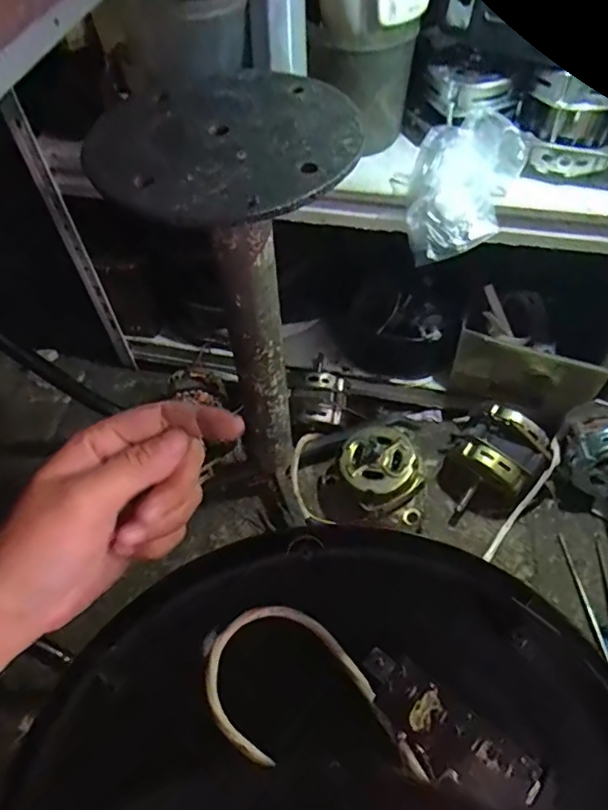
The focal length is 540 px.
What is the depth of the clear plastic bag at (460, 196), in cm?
58.4
